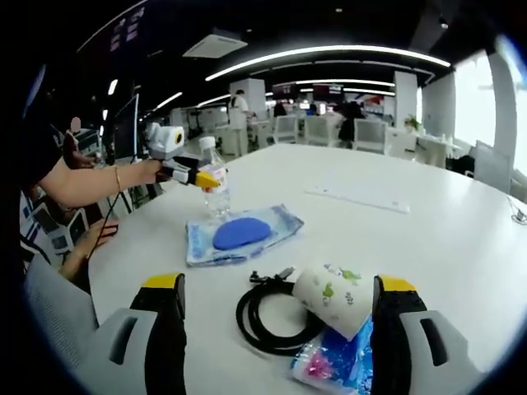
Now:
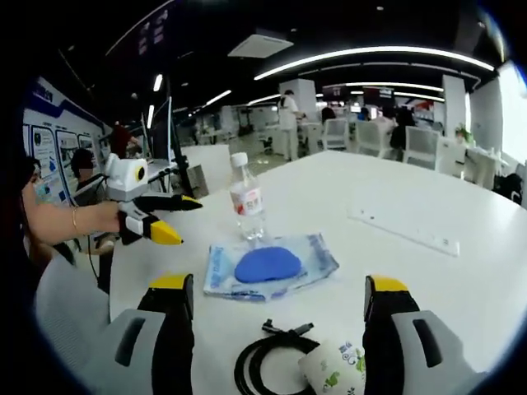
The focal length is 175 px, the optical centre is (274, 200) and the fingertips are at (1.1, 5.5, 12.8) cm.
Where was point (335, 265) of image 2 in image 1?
[300, 223]
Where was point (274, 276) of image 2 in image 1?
[249, 241]
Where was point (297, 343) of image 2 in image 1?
[284, 287]
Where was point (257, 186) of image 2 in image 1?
[222, 166]
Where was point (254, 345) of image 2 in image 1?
[247, 295]
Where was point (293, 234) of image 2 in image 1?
[258, 207]
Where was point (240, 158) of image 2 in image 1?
[209, 141]
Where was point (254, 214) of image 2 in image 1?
[221, 192]
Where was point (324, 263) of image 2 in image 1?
[290, 224]
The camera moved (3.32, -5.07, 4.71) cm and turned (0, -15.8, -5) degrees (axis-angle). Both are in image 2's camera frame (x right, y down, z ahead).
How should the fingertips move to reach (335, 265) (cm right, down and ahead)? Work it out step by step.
Same point in image 1: (300, 223)
Lens distortion: too large to triangulate
Estimated depth ≈ 24.0 cm
Right of the camera ≈ 9.1 cm
Down from the camera ≈ 9.8 cm
Offset = (right, down, depth) − fingertips = (9.1, 9.8, 24.0) − (1.1, 5.5, 12.8) = (8.0, 4.3, 11.2) cm
Between the fingers? no
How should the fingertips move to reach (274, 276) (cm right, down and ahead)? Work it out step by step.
Same point in image 1: (249, 241)
Lens distortion: too large to triangulate
Estimated depth ≈ 25.4 cm
Right of the camera ≈ 0.0 cm
Down from the camera ≈ 12.0 cm
Offset = (right, down, depth) − fingertips = (0.0, 12.0, 25.4) − (1.1, 5.5, 12.8) = (-1.1, 6.5, 12.6) cm
Between the fingers? no
